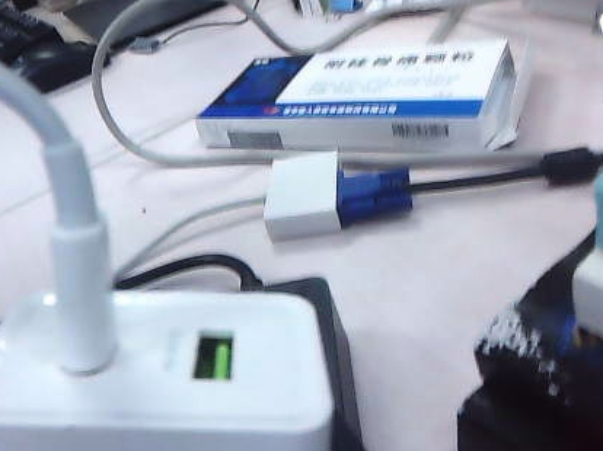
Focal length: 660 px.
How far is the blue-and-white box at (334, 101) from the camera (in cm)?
42.5
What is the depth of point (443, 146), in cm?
37.4
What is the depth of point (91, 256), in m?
0.080
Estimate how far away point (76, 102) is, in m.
0.628
